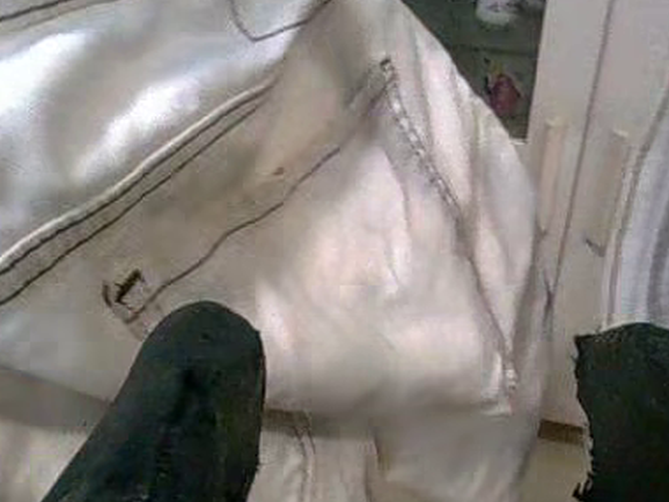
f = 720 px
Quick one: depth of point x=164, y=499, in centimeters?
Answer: It's 6.2 centimeters away.
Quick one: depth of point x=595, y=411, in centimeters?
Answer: It's 9.3 centimeters away.
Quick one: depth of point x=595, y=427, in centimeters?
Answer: It's 9.2 centimeters away.
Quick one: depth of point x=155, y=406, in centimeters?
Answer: It's 7.2 centimeters away.
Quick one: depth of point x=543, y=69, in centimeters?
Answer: It's 74.0 centimeters away.
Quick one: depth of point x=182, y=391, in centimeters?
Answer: It's 7.5 centimeters away.
